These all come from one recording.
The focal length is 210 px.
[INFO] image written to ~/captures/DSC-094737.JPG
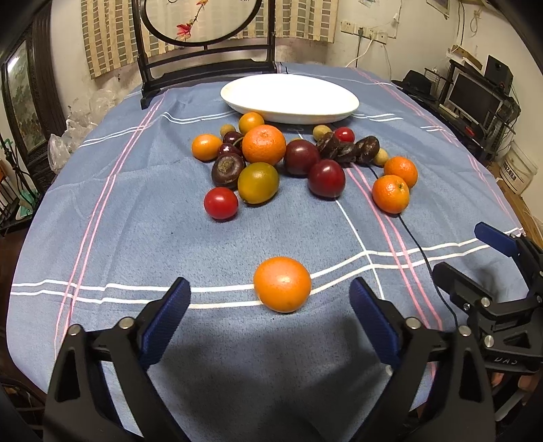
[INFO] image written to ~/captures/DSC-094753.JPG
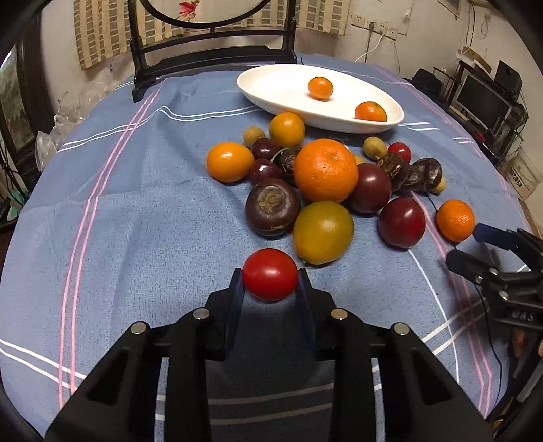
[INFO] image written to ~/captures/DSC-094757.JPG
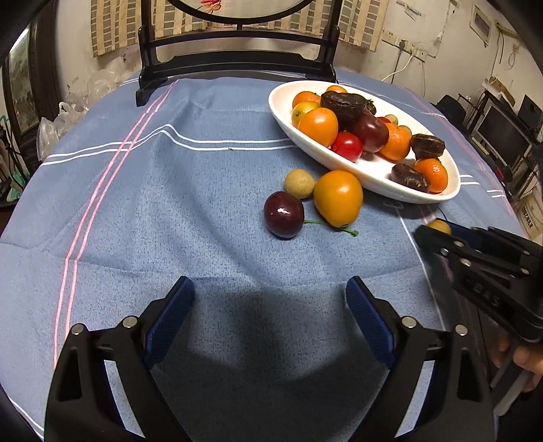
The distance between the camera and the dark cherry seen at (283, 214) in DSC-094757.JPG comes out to 12.8 centimetres.
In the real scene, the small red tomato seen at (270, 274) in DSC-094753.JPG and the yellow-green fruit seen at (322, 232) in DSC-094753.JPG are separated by 3.8 centimetres, point to point.
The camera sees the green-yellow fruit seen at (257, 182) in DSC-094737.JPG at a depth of 18.2 centimetres.
